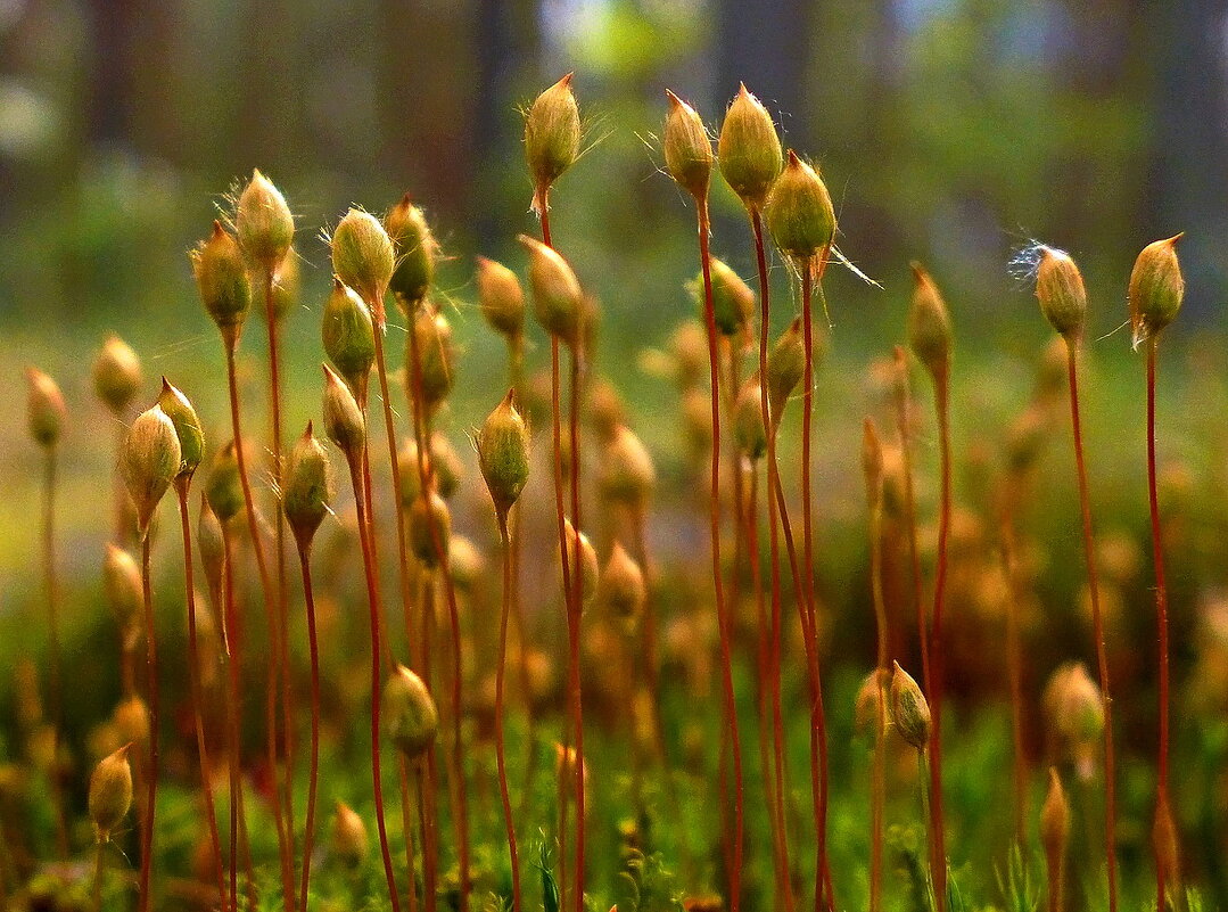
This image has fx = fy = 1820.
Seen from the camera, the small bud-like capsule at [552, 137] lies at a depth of 7 cm.
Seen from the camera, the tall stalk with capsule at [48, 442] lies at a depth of 8 cm.
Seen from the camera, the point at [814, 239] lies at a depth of 6 cm.
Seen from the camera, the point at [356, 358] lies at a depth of 7 cm.
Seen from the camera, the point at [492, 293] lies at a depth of 7 cm.
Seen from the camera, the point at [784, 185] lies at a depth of 6 cm.
